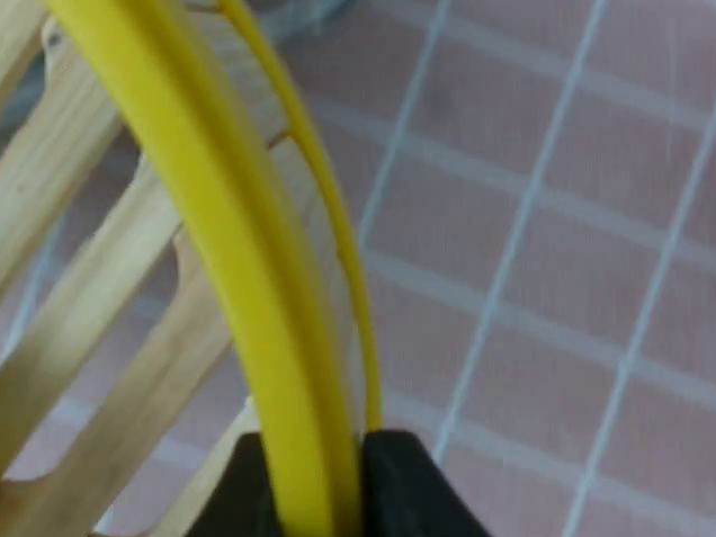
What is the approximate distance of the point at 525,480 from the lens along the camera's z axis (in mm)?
339

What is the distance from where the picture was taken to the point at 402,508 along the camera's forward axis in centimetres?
9.6

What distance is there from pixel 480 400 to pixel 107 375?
12.2 centimetres

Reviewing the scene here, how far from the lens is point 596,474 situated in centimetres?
34.0

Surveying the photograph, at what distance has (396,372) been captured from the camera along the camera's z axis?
0.335 metres

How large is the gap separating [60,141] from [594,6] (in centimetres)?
24.1

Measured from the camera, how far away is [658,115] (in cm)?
34.0

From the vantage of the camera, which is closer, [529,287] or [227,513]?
[227,513]

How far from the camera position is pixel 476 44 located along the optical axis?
336 mm

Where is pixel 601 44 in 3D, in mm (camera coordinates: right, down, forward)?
(79, -73, 338)

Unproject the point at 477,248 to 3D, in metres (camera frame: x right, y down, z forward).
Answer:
(0.039, -0.007, 0.337)

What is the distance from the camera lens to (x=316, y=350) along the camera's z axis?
89mm

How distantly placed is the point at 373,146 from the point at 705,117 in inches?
4.27

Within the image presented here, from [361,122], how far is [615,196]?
0.282 ft

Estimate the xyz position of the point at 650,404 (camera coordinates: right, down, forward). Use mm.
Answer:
(95, 44, 341)

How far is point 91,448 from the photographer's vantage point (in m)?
0.150

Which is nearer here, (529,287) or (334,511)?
(334,511)

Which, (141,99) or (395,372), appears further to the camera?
(395,372)

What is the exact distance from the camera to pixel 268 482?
10.1 cm

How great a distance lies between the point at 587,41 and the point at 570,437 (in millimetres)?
129

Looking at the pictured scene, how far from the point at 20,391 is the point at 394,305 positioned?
0.642 feet
